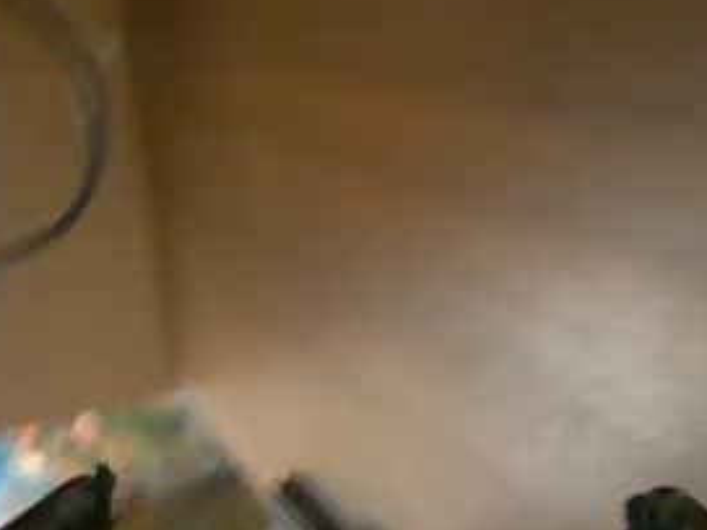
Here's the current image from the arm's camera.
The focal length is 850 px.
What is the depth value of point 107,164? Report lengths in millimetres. 896 millimetres
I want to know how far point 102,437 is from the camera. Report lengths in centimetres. 253.3 centimetres
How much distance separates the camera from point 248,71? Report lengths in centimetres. 57.0 centimetres
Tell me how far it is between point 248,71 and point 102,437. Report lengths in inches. 85.4 inches
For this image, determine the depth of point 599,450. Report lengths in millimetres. 332 millimetres
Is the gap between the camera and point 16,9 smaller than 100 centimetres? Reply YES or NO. YES
